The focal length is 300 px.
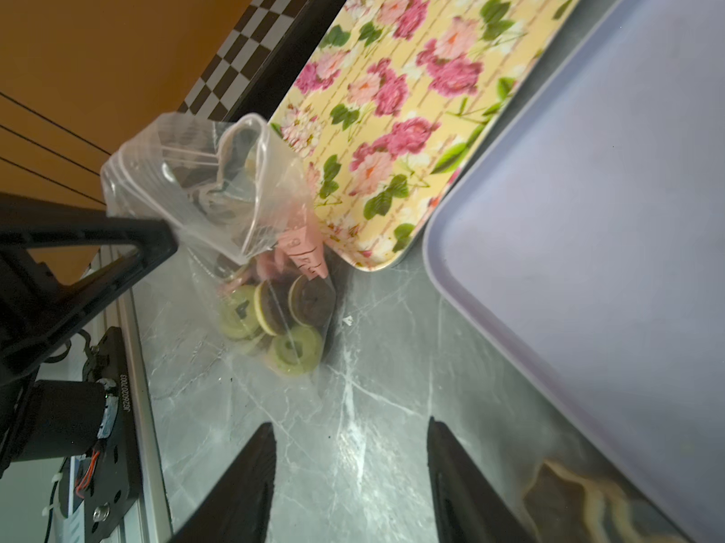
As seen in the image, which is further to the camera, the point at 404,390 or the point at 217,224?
the point at 404,390

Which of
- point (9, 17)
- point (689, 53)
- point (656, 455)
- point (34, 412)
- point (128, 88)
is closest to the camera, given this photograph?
point (656, 455)

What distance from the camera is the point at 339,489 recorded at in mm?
169

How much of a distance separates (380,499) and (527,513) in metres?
0.067

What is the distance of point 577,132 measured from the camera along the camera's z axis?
161 mm

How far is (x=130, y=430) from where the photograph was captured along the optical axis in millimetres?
282

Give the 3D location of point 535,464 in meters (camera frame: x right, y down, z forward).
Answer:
(0.072, 0.075, 0.131)

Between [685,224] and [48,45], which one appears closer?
[685,224]

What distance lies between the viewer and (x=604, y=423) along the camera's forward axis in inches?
4.83

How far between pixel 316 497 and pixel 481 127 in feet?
0.745

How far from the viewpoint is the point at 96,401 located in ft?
0.944

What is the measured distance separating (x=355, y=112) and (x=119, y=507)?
0.365m

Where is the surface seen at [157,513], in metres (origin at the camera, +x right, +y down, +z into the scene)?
(-0.162, 0.178, 0.237)

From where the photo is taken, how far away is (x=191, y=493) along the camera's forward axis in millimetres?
223

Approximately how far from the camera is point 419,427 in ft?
0.519

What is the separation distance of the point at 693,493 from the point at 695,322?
0.055 metres

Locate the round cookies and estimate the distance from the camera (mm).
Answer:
(274, 320), 173 mm

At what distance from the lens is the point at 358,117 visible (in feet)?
0.818
